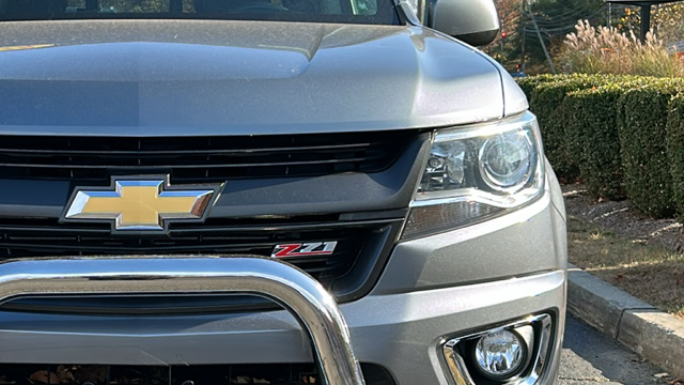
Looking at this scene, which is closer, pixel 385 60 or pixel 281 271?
pixel 281 271

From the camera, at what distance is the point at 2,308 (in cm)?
221

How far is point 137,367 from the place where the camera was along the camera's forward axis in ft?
7.59

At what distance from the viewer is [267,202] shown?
243 cm

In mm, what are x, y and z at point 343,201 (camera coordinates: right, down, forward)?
(0, 19, 2481)

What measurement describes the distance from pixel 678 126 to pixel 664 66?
25.4 ft

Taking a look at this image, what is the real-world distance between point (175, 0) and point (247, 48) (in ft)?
3.29

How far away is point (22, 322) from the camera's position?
221 centimetres

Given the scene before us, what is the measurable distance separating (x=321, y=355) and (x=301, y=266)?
287 mm

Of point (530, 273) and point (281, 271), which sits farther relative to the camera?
point (530, 273)

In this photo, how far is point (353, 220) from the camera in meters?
2.49

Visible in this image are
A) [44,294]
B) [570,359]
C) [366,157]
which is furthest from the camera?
[570,359]

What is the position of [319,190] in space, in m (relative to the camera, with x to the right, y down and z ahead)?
(-0.05, 0.00, 2.48)

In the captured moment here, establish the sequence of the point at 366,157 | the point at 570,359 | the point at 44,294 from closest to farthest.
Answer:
1. the point at 44,294
2. the point at 366,157
3. the point at 570,359

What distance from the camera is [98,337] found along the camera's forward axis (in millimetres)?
2221

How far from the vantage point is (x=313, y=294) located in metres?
2.25

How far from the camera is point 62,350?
2.20 meters

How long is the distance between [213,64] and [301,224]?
42cm

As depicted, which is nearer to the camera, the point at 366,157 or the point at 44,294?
the point at 44,294

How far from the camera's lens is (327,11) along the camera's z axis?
383cm

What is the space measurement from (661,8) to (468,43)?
55.4 m

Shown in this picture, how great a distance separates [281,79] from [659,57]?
47.8ft

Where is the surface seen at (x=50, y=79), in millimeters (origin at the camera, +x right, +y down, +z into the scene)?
(-601, -236, 2472)
